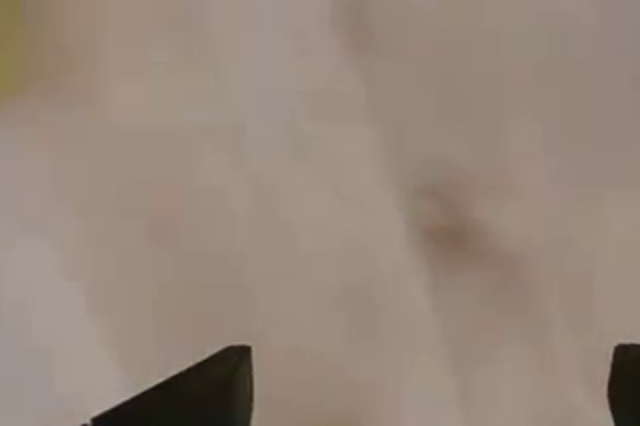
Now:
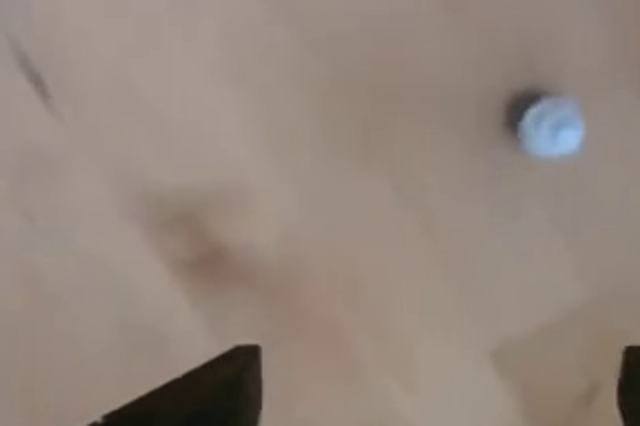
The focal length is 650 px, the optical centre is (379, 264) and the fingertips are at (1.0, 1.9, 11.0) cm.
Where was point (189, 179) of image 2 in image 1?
[463, 155]
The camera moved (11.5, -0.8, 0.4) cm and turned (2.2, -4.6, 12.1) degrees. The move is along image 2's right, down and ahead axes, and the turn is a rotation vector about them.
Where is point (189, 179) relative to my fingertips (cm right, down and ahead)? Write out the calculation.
Same point in image 1: (463, 155)
Lens distortion: small
Corrected for the turn = (463, 155) rotated by (-2.2, 4.6, -12.1) degrees = (493, 158)
Disparity in x = 493 - 189 = 304 px
Pixels from centre = 493 - 379 = 114 px
Depth = (focal length · move right - pixels from centre · move ahead) / disparity = (650 · 11.5 - 114 · 0.4) / 304 = (7475 - 45.6) / 304 = 7429.4 / 304 = 24.4 cm
Right of the camera = (x - centre x) · depth / focal length = (189 - 379) · 24.4 / 650 = -7.1 cm
Down from the camera = (y - centre y) · depth / focal length = (179 - 264) · 24.4 / 650 = -3.2 cm
Offset = (right, down, depth) - fingertips = (-7.1, -3.2, 24.4) - (1.0, 1.9, 11.0) = (-8.1, -5.1, 13.4) cm
Between the fingers? no
